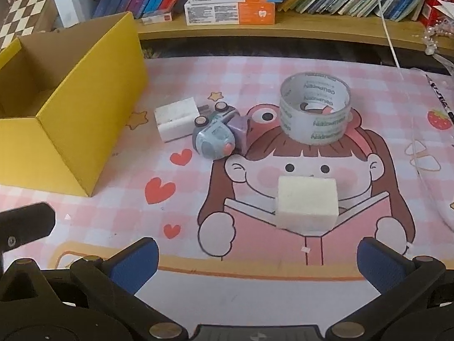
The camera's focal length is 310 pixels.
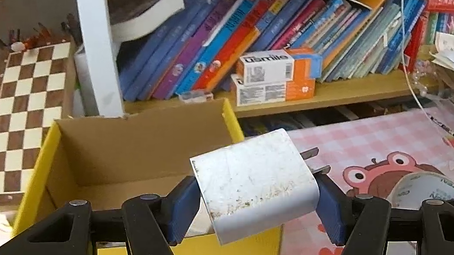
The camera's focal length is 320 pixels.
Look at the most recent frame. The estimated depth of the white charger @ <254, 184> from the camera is 13.3 cm.
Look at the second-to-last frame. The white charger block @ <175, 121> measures 5.0 cm across.
